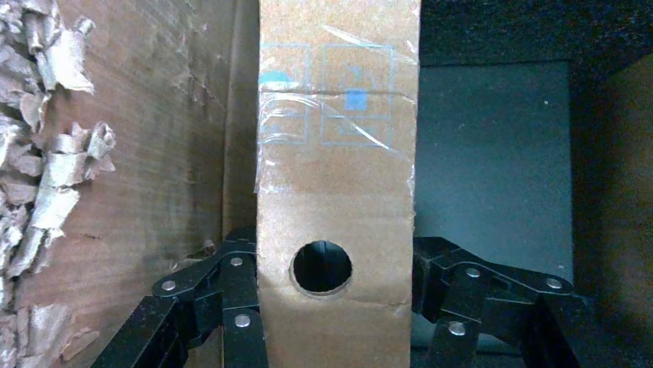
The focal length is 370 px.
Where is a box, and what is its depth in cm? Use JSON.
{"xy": [339, 44], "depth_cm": 11.6}
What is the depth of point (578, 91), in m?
0.278
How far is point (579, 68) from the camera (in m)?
0.274
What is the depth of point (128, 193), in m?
0.142
